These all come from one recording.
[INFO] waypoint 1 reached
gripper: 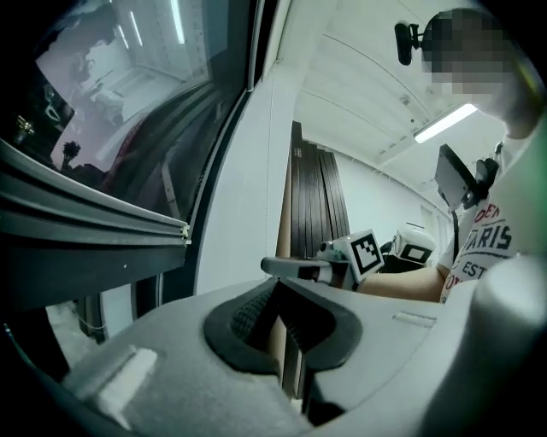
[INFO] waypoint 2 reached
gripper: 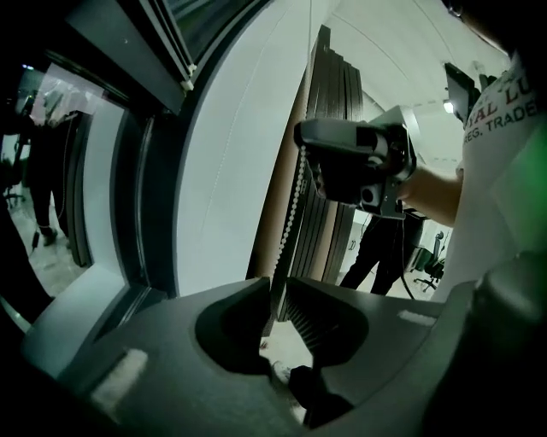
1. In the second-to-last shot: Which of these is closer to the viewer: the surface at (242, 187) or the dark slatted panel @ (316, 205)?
The surface at (242, 187).
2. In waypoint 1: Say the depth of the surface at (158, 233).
It's 203 millimetres away.
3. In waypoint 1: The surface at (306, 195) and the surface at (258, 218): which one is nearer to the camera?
The surface at (258, 218) is closest.
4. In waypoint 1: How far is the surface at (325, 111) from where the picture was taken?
About 1437 millimetres.
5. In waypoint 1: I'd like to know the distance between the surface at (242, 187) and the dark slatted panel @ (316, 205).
Just about 406 millimetres.
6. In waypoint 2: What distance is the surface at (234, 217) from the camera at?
Approximately 375 millimetres.
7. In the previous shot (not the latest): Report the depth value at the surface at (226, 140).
Roughly 438 millimetres from the viewpoint.
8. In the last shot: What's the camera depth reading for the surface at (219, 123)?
Depth: 285 millimetres.
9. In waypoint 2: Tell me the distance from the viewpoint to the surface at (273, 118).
The camera is 314 millimetres from the surface at (273, 118).
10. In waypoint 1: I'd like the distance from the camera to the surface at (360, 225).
The depth is 1807 millimetres.
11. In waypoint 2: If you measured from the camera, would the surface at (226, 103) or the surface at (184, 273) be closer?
The surface at (226, 103) is nearer the lens.
